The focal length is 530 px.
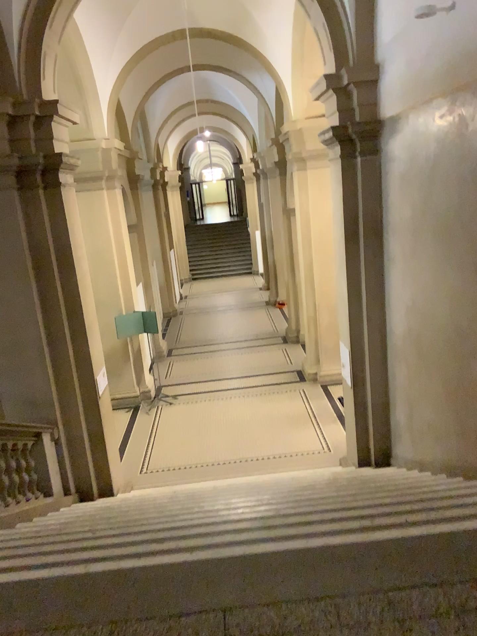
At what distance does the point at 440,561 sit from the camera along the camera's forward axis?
2105mm

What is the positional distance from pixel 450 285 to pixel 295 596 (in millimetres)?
2693

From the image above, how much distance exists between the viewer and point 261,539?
2.48 meters

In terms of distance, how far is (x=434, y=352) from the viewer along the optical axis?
14.1 ft

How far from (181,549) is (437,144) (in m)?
3.17

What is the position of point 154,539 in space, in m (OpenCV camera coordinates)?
(-0.44, 1.21, 2.81)

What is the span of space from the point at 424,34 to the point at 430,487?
3.14m

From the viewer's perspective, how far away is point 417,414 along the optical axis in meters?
4.68

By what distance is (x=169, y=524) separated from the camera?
3113 millimetres

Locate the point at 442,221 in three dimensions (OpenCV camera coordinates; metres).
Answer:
(1.51, -0.66, 3.90)

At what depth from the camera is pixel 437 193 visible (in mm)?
3926

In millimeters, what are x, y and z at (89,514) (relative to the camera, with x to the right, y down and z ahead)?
(-1023, 1406, 3654)

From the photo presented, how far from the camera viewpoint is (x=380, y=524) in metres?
2.48

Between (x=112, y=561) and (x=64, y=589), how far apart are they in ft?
1.12

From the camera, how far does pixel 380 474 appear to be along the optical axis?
422 centimetres

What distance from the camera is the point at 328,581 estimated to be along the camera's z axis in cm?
204
